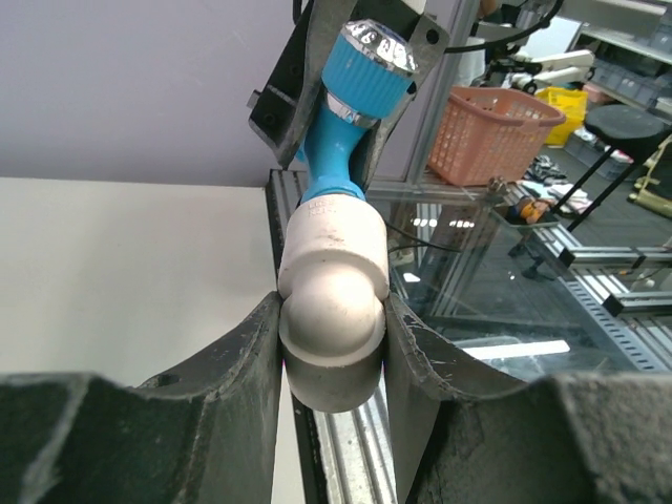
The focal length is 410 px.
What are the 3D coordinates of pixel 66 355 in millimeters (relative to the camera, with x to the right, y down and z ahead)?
(-291, 110, 432)

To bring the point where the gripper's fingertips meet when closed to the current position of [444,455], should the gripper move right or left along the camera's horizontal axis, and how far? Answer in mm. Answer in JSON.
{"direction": "right", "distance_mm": 19}

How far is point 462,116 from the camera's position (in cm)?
82.1

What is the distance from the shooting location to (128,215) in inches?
24.90

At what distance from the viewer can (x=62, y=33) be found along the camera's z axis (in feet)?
1.961

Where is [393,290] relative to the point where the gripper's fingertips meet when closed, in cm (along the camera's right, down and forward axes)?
(8.2, 3.7, 45.8)

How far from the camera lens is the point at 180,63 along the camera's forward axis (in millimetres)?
656

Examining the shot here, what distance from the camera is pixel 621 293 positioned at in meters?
0.669

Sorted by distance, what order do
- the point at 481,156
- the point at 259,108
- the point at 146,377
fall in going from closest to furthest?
the point at 259,108 < the point at 146,377 < the point at 481,156

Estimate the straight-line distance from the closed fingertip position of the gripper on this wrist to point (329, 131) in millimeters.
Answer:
80

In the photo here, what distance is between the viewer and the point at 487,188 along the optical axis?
93.2 cm

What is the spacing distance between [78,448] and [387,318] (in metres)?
0.095

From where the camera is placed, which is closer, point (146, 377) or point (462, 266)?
point (146, 377)

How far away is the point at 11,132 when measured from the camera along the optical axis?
66.4cm

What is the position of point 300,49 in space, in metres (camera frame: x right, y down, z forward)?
(-0.021, -0.109, 0.219)

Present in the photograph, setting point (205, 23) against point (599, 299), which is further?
point (599, 299)

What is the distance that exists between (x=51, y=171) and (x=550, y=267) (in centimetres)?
90.5

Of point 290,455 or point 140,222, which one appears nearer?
point 290,455

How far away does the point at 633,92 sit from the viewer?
366.2 centimetres

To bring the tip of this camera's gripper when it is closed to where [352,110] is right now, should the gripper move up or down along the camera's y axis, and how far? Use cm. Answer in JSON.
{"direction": "up", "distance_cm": 7.9}

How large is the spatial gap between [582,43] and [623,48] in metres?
0.469

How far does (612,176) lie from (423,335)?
3.998m

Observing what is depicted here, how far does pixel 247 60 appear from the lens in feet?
2.217

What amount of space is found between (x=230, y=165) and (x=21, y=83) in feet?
1.108

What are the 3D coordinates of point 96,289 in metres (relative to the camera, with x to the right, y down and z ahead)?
(-0.304, 0.046, 0.507)

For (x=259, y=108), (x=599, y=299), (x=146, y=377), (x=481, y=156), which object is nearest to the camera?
(x=259, y=108)

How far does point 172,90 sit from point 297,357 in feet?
2.264
